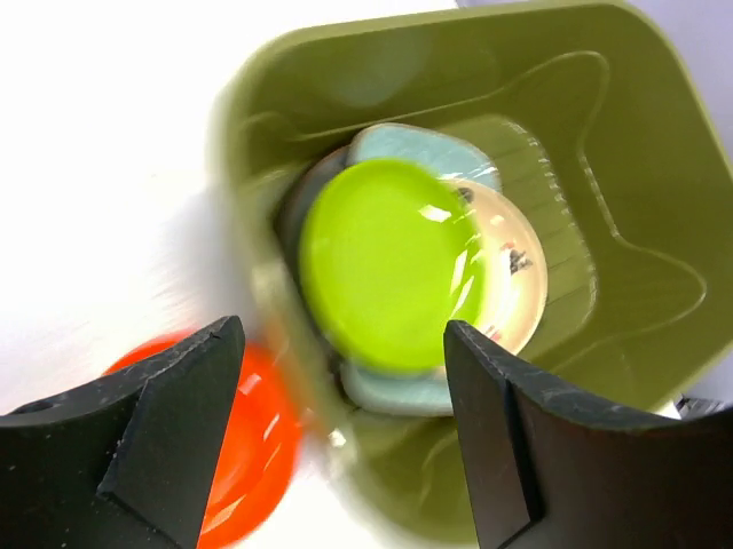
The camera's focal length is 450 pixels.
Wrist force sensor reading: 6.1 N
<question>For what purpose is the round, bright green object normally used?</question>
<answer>It is a plate, which is normally used for serving food.</answer>
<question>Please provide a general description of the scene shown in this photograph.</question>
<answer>The photograph looks down on an olive-green bin resting on a white surface, with several plates stacked inside it, the uppermost being bright green. A glossy orange-red dish lies outside the bin. Two dark gripper fingers extend into view from the bottom edge.</answer>
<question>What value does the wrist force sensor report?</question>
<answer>6.1 N</answer>
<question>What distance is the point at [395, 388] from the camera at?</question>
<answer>32.0 centimeters</answer>
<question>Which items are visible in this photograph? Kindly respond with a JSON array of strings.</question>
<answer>["olive-green bin", "bright green plate", "cream plate with a printed design", "pale teal dishware", "orange-red dish", "black gripper fingers"]</answer>
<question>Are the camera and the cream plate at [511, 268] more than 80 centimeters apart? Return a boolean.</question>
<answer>False</answer>
